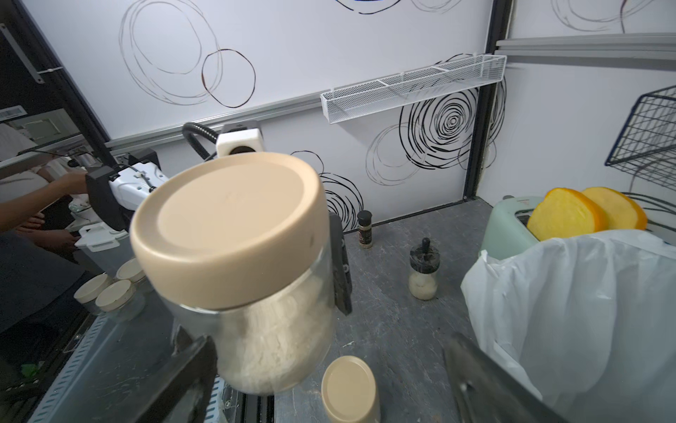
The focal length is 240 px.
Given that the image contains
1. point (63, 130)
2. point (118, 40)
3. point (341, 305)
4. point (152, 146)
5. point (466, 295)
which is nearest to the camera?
point (341, 305)

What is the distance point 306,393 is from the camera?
1.451 feet

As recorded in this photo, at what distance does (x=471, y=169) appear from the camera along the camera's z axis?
0.81 metres

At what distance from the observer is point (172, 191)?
105 mm

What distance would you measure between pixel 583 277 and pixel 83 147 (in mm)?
1142

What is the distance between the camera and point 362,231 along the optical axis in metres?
0.68

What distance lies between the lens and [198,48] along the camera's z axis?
0.53m

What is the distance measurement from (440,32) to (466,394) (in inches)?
29.16

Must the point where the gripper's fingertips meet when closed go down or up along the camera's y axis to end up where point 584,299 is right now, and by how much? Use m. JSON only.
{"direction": "down", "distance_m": 0.042}

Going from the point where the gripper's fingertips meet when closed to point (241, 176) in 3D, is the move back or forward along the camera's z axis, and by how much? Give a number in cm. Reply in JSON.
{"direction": "forward", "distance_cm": 1.7}

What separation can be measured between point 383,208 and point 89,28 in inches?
32.88

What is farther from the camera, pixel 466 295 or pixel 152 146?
pixel 152 146

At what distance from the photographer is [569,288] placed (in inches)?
10.45

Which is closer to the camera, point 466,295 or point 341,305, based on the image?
point 341,305

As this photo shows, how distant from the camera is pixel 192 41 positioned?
1.700 ft

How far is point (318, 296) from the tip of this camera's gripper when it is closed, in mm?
21

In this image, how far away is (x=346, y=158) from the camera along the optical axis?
72.3 cm

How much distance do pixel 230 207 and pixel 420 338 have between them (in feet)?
1.68

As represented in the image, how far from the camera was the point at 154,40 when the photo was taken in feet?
1.66

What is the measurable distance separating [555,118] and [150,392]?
0.79 m

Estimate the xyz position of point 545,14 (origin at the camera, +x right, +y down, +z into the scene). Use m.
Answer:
(0.469, -0.399, 0.516)

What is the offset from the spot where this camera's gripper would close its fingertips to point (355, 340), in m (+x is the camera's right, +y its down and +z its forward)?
(0.051, 0.207, 0.408)

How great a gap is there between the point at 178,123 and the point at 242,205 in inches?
24.92

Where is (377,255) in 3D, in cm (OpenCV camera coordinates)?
(13.4, 12.0, 67.9)

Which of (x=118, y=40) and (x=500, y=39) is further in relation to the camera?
(x=500, y=39)

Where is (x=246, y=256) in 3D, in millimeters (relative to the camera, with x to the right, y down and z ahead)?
(-28, 14, 79)

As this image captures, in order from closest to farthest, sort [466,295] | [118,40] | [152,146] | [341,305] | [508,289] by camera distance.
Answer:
[341,305], [508,289], [466,295], [118,40], [152,146]
